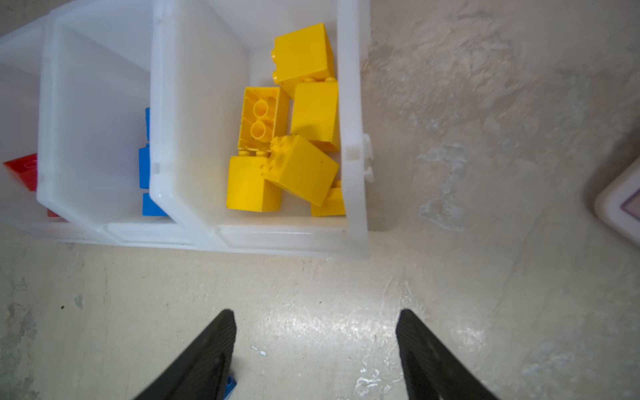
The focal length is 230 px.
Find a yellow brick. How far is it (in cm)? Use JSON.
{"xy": [314, 120], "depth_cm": 15.8}
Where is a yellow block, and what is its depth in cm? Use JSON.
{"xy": [301, 168], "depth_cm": 15.1}
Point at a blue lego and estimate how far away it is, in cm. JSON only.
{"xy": [143, 153], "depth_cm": 22.7}
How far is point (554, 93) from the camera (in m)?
0.14
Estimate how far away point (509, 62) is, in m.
0.15
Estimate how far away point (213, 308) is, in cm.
22.0
